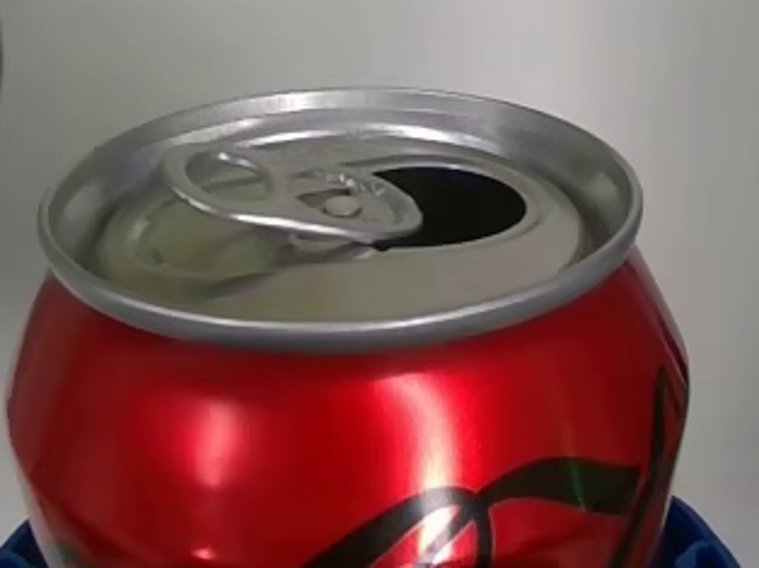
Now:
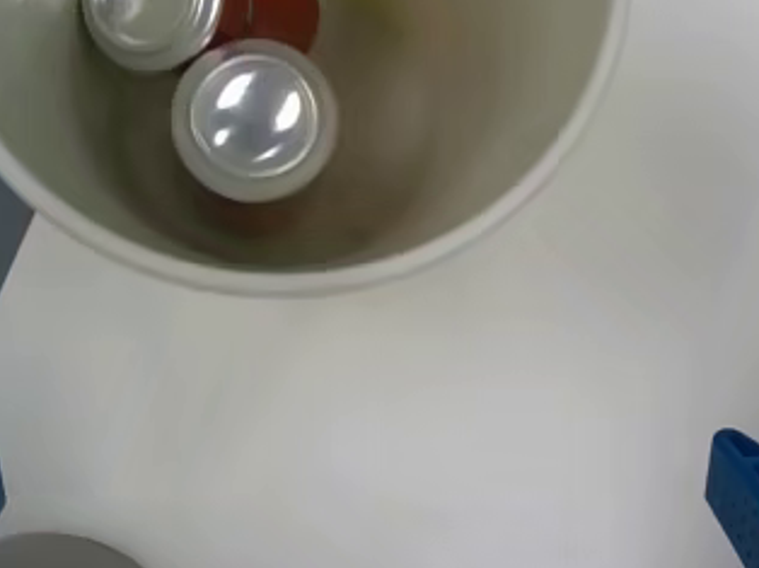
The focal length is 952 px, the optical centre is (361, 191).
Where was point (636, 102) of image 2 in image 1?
out of view
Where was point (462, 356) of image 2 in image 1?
out of view
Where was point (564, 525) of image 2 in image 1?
out of view
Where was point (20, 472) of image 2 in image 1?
out of view
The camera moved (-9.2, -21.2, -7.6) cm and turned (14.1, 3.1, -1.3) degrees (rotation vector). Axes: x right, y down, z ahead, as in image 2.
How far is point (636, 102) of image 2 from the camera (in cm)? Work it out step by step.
Match in image 1: out of view, so can't triangulate
Estimated depth ≈ 53.3 cm
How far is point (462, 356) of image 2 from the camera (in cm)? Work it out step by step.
Match in image 1: out of view, so can't triangulate
Estimated depth ≈ 49.8 cm
